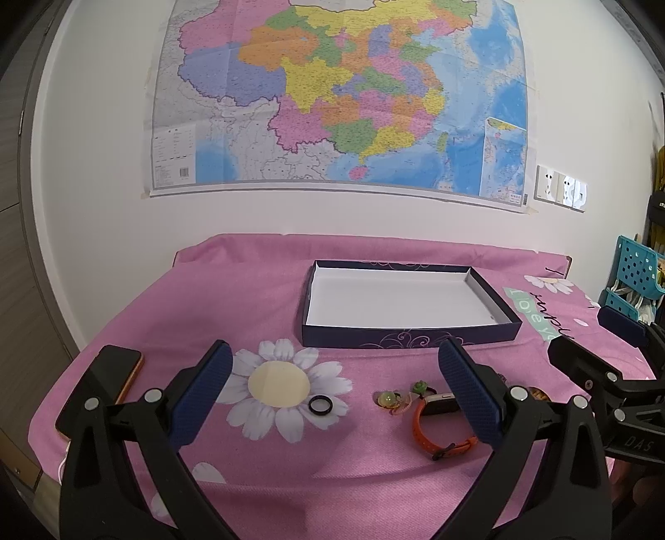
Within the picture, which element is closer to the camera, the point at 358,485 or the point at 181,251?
the point at 358,485

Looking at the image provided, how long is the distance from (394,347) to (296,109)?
17.98 inches

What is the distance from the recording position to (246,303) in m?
0.364

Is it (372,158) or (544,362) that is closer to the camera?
(544,362)

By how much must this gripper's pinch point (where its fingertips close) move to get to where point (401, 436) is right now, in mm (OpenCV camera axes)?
(58, 111, 51)

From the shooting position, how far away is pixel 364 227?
20.86 inches

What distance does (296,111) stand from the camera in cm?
43.4

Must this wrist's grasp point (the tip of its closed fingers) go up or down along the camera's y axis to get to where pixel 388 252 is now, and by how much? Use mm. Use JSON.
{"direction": "up", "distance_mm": 68}

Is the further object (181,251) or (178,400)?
(181,251)

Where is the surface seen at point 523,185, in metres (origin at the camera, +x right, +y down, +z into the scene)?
(0.461, -0.202, 0.472)

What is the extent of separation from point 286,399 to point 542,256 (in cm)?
70.3

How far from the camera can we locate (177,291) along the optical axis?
373mm

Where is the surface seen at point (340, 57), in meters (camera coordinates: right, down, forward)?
(0.012, -0.419, 0.381)

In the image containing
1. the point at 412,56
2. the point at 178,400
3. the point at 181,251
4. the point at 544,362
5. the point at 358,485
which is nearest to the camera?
the point at 178,400

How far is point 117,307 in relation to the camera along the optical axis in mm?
637

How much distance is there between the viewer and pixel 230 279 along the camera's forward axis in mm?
426

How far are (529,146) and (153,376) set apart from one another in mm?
818

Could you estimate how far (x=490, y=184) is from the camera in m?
0.479

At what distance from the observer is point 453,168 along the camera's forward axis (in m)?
0.472

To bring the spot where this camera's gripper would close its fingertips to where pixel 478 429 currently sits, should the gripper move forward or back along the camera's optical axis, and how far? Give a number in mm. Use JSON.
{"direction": "back", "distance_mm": 66}

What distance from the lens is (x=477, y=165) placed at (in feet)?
1.526

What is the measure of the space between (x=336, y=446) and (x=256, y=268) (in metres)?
0.366

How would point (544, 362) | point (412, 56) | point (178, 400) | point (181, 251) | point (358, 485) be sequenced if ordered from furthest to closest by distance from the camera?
point (181, 251) → point (412, 56) → point (544, 362) → point (358, 485) → point (178, 400)

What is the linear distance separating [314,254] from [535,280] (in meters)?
0.519

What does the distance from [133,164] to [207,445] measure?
0.659m

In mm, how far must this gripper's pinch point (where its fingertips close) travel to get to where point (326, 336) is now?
157

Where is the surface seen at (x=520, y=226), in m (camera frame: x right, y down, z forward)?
(0.469, -0.105, 0.515)
